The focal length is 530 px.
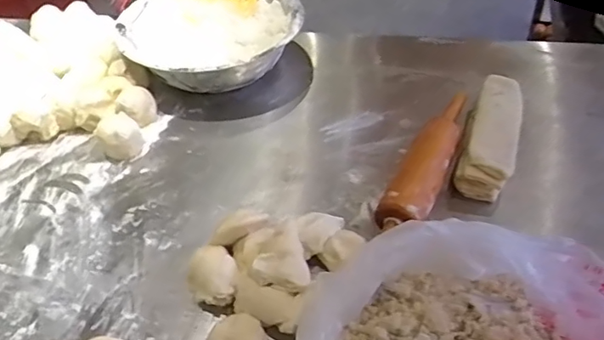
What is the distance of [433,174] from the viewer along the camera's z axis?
1.956ft

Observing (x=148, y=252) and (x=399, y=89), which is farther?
(x=399, y=89)

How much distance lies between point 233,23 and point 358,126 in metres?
0.298

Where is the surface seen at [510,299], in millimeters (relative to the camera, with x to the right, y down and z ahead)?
(206, 128, 524)

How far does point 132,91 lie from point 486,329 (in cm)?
55.2

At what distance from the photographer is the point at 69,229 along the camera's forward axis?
63.7 cm

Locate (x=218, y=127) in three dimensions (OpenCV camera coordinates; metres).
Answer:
(-0.119, -0.061, 0.763)

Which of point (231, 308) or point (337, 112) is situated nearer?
point (231, 308)

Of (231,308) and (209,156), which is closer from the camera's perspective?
(231,308)

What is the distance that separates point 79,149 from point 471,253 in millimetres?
548

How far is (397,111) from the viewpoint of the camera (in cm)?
75.7

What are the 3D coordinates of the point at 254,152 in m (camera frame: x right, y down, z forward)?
(-0.064, -0.023, 0.718)

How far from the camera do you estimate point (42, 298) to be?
570 millimetres

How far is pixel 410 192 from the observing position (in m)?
0.570

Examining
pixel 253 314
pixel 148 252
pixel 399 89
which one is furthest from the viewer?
pixel 399 89

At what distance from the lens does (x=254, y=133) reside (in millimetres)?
749

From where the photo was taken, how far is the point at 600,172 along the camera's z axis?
2.170 feet

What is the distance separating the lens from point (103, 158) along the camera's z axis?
72.5 centimetres

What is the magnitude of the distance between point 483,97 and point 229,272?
391mm

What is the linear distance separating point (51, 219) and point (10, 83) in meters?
0.252

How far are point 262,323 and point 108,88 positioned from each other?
426 mm

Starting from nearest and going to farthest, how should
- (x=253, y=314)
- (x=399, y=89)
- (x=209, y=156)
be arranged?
(x=253, y=314)
(x=209, y=156)
(x=399, y=89)

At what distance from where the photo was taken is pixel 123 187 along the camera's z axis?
2.242 feet
